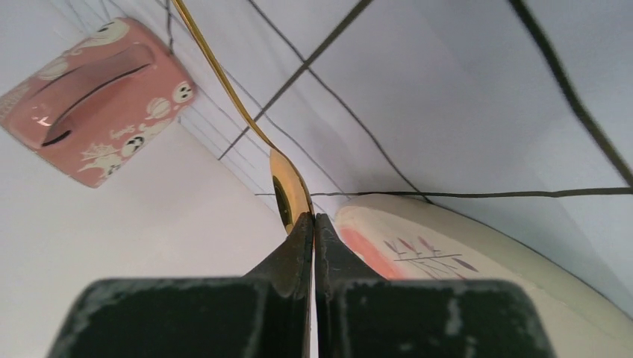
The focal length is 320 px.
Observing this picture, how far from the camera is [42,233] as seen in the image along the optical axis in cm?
44.0

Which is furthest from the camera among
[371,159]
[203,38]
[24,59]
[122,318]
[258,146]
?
[24,59]

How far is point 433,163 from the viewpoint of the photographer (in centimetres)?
13.2

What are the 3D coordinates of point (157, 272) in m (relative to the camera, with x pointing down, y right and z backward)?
(0.144, -0.248, -0.494)

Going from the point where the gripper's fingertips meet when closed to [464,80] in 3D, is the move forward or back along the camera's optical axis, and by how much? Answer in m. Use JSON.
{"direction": "back", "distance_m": 0.058}

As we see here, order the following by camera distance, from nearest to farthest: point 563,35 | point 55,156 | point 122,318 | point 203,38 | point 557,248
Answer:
point 122,318 < point 563,35 < point 557,248 < point 203,38 < point 55,156

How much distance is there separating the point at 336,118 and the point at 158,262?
1.480ft

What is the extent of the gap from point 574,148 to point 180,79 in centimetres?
26.0

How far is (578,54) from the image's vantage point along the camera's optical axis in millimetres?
67

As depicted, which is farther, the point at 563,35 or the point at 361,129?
the point at 361,129

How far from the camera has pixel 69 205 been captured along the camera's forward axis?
0.453 m

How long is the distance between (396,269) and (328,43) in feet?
0.679

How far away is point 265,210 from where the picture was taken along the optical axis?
561 millimetres

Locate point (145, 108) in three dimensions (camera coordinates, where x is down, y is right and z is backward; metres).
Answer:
(-0.055, -0.133, -0.246)

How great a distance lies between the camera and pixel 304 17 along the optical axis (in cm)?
11.7

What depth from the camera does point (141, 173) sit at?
48.9 centimetres

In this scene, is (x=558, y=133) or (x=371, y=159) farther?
(x=371, y=159)

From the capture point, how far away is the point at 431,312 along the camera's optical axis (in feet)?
0.102

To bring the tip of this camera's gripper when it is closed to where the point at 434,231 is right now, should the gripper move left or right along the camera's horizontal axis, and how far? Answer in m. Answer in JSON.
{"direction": "right", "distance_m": 0.061}

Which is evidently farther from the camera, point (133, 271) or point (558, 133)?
point (133, 271)

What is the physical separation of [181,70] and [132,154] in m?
0.081

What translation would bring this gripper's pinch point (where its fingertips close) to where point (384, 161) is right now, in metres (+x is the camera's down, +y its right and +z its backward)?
(-0.027, 0.034, -0.008)

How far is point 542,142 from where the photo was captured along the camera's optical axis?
0.089 metres

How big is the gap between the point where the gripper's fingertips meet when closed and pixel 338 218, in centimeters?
9.9

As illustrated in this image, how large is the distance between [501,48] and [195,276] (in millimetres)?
534

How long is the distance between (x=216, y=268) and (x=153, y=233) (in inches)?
4.39

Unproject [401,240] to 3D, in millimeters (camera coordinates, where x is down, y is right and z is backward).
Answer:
(39, 54, -206)
